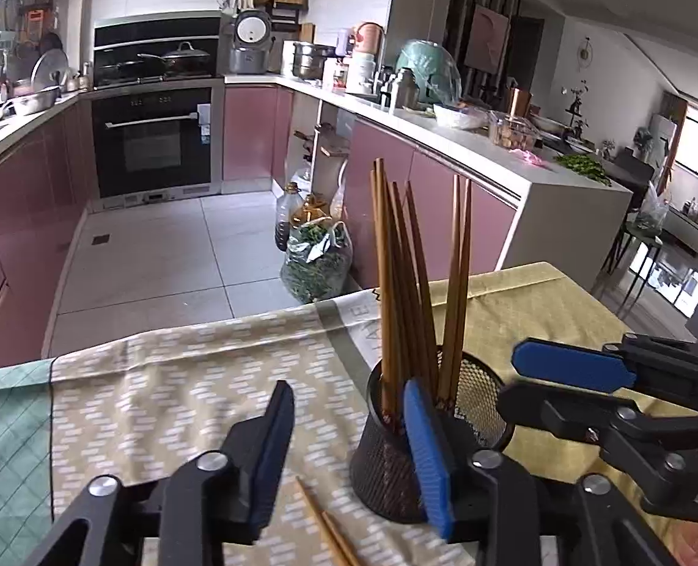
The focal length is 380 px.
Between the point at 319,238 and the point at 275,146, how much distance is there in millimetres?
1173

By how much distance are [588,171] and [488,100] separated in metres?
2.785

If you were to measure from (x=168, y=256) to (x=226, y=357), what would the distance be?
5.264 ft

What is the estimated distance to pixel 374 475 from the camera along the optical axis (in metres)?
0.211

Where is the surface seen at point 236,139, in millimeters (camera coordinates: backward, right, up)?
(-2185, -705, 909)

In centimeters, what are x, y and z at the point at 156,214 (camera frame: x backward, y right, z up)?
(-203.8, -115.7, 41.9)

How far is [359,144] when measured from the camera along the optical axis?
1.341 m

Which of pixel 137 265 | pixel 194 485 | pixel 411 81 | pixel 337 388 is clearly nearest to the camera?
pixel 194 485

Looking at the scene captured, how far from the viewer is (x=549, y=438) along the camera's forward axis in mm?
286

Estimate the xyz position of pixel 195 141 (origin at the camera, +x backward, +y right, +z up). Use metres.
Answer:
(-2.066, -0.937, 0.872)

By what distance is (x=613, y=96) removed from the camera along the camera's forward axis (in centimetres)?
399.9

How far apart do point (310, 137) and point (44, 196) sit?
51.42 inches

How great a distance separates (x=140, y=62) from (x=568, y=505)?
2544 millimetres

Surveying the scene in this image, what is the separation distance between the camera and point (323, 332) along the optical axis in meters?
0.363

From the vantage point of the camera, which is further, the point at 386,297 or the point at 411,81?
the point at 411,81

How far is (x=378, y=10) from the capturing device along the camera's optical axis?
152.7 cm

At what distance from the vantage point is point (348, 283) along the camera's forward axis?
5.198 feet

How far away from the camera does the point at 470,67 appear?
313.6 centimetres

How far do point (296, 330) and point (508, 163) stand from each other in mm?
680

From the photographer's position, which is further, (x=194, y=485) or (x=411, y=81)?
(x=411, y=81)

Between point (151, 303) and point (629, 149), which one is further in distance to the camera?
point (629, 149)

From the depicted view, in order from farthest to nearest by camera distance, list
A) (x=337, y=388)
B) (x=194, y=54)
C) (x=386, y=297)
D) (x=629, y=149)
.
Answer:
(x=629, y=149) → (x=194, y=54) → (x=337, y=388) → (x=386, y=297)

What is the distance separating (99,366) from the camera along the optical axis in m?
0.273
